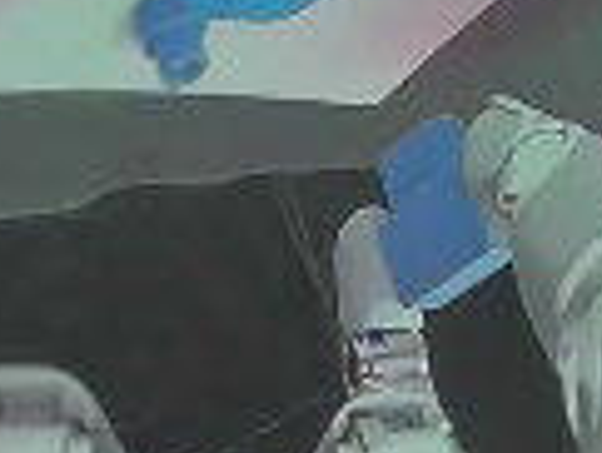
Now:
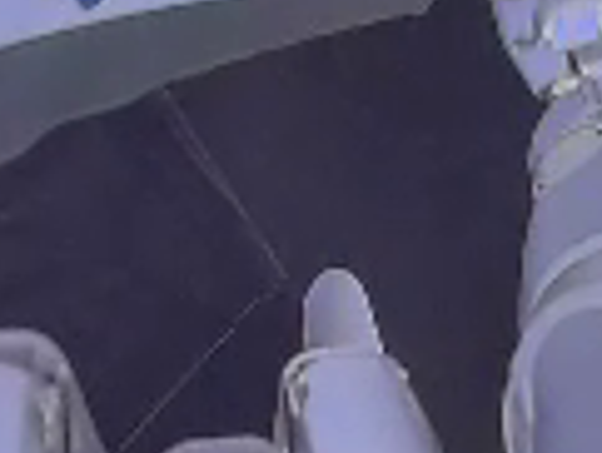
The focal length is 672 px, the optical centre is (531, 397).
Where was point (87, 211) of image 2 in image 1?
[166, 243]
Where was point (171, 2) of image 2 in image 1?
[282, 94]
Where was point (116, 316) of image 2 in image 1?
[171, 363]
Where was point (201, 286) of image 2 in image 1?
[265, 362]
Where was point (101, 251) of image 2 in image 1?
[171, 290]
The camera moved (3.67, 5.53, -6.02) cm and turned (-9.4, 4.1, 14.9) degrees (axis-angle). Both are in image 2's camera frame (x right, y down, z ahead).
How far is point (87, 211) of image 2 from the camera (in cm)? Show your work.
Match in image 1: (166, 243)
Lens distortion: too large to triangulate
Estimated depth ~ 80.1 cm
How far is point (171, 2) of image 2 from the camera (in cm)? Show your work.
Match in image 1: (282, 94)
Lens distortion: too large to triangulate
Estimated depth ~ 31.9 cm
